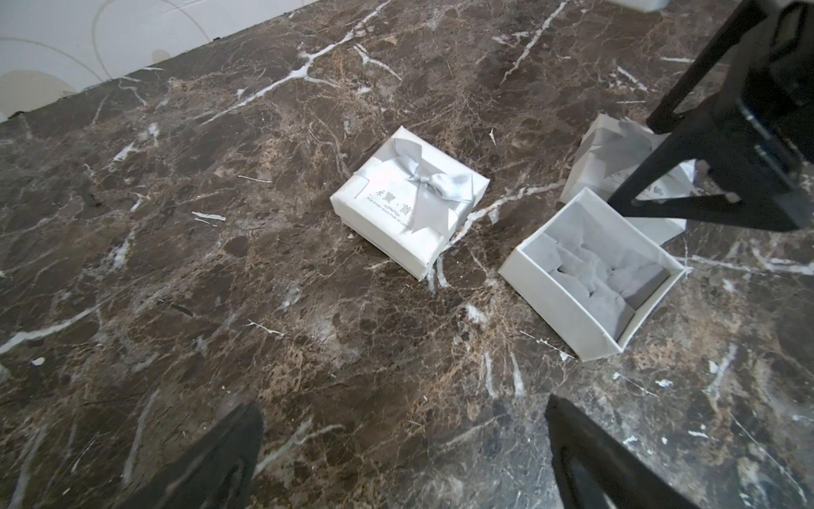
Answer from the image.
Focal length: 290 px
Is the grey bow left or right of the robot hand? -> For the grey bow, it's right.
Up or down, and how much, to bring the fingers in line with the grey bow in the wrist camera picture? -> Looks like 3.4 cm up.
Measured only along the gripper's pointing direction, how far away from the fingertips is the grey bow? -> About 10.4 cm along the axis.
